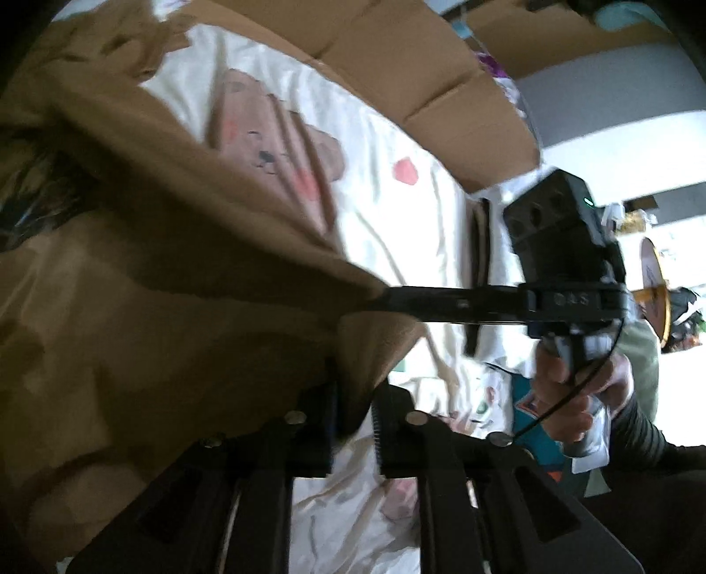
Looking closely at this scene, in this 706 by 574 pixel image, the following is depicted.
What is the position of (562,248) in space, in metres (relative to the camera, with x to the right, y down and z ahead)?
(0.130, -0.031, 0.130)

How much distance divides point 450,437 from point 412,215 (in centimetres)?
36.1

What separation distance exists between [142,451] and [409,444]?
164mm

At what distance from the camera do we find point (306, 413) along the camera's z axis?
0.076 metres

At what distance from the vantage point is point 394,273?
33.6 centimetres

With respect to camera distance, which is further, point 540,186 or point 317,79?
point 317,79

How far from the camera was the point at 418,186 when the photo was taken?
40.6cm

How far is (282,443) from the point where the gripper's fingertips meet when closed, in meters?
0.071

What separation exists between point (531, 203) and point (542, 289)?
9.3cm

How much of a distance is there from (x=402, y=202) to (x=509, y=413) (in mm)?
566

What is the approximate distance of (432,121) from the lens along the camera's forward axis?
0.419 metres

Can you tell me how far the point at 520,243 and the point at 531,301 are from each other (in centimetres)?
9.9

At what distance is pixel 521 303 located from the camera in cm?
9.8

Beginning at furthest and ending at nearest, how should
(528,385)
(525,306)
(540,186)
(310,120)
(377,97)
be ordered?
(528,385) > (377,97) > (310,120) > (540,186) > (525,306)

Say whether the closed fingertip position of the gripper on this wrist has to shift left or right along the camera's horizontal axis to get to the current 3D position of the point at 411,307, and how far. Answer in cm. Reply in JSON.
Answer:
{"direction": "right", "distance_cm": 2.7}

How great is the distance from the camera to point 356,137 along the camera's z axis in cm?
33.2

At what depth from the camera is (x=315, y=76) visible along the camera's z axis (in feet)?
0.985

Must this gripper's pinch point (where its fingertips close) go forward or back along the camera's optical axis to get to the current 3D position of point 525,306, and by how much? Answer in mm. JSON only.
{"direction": "back", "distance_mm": 32}

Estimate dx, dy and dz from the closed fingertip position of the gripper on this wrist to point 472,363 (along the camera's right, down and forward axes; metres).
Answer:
(0.208, 0.078, 0.299)

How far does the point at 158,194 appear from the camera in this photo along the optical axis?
0.115m

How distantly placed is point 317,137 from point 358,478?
0.395 metres

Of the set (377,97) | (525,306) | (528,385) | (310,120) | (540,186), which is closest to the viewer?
(525,306)

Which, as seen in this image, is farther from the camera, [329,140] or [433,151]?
[433,151]

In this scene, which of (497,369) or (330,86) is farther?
(497,369)

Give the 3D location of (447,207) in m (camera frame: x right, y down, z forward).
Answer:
(0.172, -0.165, 0.454)

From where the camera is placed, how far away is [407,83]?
0.360 metres

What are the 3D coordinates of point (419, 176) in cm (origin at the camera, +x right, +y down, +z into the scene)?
(11.1, -20.3, 41.4)
